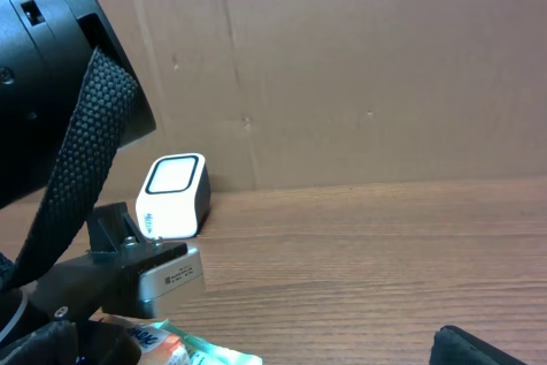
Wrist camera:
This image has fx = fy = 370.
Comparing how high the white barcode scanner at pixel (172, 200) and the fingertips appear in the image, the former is higher.
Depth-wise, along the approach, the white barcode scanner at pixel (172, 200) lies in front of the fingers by 40 cm.
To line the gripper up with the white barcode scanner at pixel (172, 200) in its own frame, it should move 12 cm left and 14 cm down.
